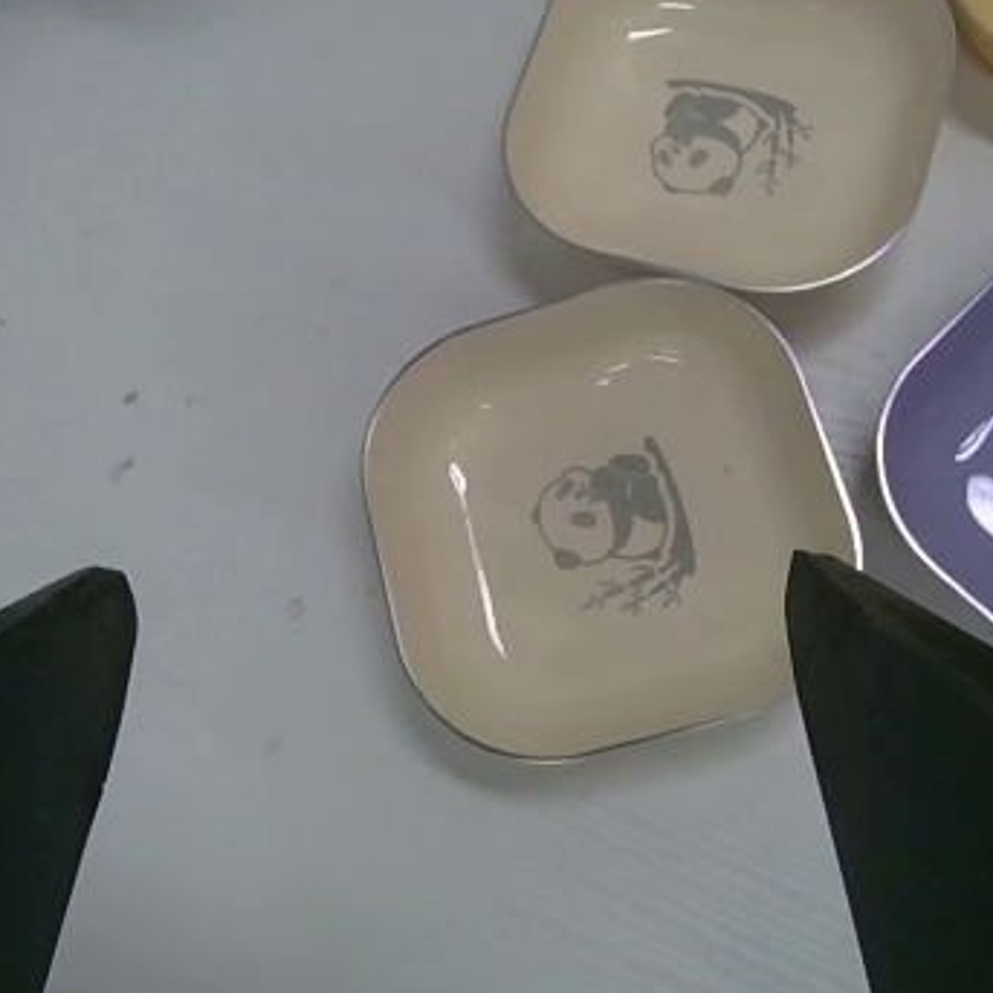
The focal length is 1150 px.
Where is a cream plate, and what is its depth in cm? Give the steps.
Position in the image: (597, 473)
Edges: (385, 579), (832, 458)
Apparent size = sqrt((832 - 385)**2 + (579 - 458)**2) = 463 px
Real size ~ 14.7 cm
Depth = focal length * real size / apparent size = 1150 * 14.7 / 463 = 36.5 cm
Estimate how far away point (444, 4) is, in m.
0.46
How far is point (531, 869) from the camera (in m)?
0.35
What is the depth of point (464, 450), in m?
0.40
